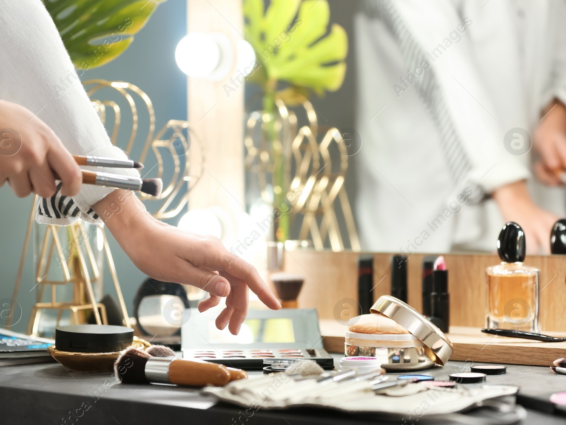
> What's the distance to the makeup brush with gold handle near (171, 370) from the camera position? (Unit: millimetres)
Depth: 884 mm.
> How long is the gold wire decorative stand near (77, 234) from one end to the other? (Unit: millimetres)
About 353 mm.
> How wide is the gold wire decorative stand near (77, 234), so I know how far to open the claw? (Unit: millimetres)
Looks like 189 mm.
